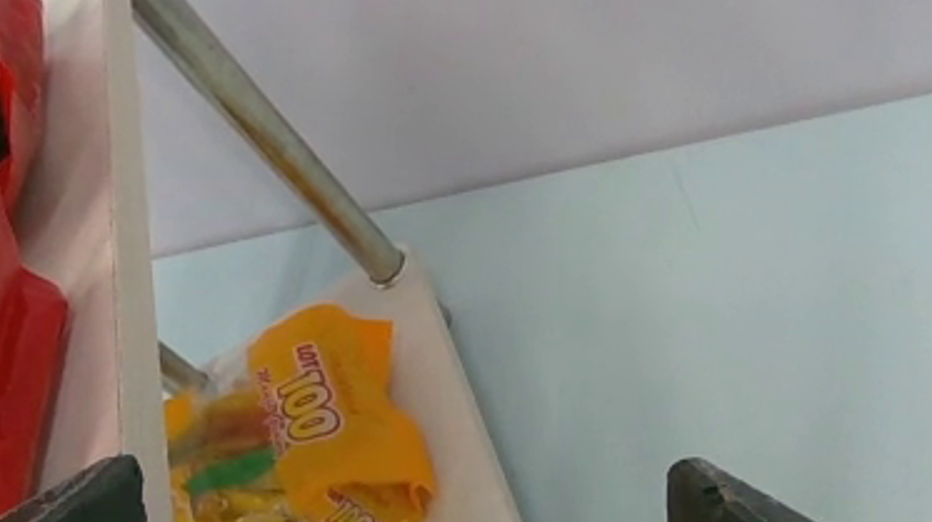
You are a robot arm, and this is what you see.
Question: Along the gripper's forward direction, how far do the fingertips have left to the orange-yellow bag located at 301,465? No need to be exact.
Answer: about 19 centimetres

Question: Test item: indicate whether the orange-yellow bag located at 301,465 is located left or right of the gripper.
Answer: left

